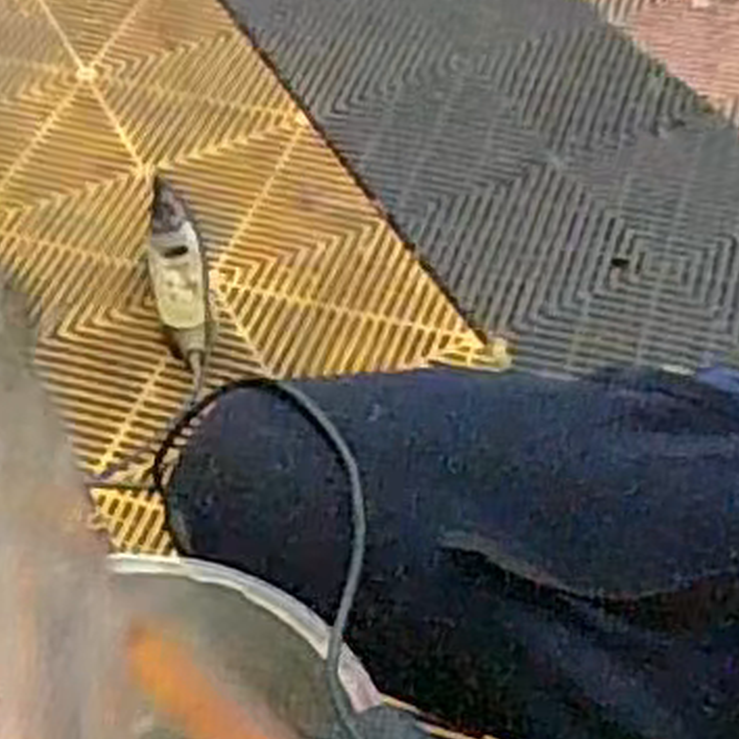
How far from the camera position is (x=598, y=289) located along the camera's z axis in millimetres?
1217

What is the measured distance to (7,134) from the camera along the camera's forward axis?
1.44m

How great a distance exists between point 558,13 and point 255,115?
402mm

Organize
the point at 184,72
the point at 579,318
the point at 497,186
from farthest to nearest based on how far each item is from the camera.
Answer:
the point at 184,72, the point at 497,186, the point at 579,318

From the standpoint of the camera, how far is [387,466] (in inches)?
25.49

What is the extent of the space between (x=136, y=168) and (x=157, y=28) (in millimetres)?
283

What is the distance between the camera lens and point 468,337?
1200 mm

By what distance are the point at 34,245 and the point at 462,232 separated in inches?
17.55

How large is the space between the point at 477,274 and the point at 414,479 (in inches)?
25.18

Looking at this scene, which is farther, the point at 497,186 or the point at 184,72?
the point at 184,72

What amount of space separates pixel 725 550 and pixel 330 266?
73.8cm

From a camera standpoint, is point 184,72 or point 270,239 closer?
point 270,239

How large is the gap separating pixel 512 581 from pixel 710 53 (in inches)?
42.00

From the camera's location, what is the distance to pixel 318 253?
1.29 meters

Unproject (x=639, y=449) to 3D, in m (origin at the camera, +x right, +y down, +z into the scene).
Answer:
(0.138, 0.042, 0.632)

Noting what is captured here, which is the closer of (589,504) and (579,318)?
(589,504)

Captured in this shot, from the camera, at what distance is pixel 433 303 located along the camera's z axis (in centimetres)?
123.7

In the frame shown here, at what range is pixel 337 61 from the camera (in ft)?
4.99

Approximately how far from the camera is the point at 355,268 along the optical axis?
1.28 meters

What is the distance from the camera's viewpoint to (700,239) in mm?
1267

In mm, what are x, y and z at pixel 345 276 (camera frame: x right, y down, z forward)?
(-25, -93, 1273)

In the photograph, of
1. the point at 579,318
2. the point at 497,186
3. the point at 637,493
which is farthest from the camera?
the point at 497,186

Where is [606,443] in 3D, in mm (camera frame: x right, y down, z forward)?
(122, 39, 635)
